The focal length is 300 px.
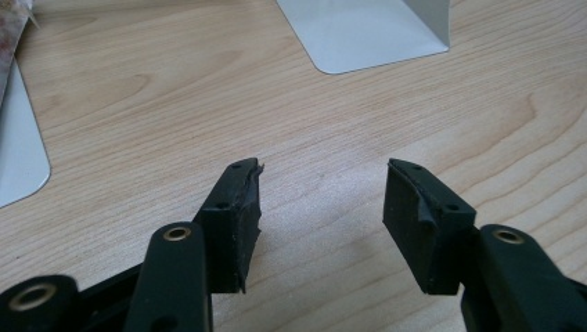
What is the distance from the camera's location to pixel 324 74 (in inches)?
6.46

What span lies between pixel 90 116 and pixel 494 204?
0.603 ft

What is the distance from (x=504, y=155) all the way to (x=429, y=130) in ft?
0.116

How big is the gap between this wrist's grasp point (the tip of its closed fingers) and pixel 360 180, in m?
0.025

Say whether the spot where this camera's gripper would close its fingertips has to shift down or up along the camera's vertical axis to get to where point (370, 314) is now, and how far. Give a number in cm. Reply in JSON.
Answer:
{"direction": "down", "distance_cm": 4.4}

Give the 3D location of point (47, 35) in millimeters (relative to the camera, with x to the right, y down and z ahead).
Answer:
(-136, -73, 166)

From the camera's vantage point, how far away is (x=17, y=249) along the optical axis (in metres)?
0.105

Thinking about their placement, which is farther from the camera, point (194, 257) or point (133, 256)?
point (133, 256)

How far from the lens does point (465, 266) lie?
0.233 feet

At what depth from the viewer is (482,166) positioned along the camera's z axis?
0.136 metres

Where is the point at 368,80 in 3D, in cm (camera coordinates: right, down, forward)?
(4.2, -4.6, 16.3)

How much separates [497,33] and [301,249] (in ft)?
0.642

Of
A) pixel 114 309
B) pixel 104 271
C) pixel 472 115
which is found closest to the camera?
pixel 114 309

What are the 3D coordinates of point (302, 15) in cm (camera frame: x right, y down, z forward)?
(0.6, -9.6, 19.1)

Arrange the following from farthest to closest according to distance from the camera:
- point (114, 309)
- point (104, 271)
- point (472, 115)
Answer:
point (472, 115) > point (104, 271) > point (114, 309)

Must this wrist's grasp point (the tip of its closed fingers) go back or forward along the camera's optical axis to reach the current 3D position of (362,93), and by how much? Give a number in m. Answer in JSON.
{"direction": "forward", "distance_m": 0.045}

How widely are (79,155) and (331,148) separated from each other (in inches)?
4.30

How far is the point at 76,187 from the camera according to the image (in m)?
0.119

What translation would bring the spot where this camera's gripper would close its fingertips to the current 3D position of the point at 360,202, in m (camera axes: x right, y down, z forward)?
(0.017, 0.008, 0.011)

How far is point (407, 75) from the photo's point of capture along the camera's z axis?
16.7 centimetres

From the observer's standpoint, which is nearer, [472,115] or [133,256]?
[133,256]

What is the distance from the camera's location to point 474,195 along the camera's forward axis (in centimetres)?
12.7

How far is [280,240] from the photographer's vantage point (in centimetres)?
11.3

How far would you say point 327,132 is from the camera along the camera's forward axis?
0.142 m

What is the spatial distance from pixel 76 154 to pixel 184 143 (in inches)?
1.77

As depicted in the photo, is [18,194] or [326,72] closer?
[18,194]

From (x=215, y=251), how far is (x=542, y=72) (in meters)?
0.210
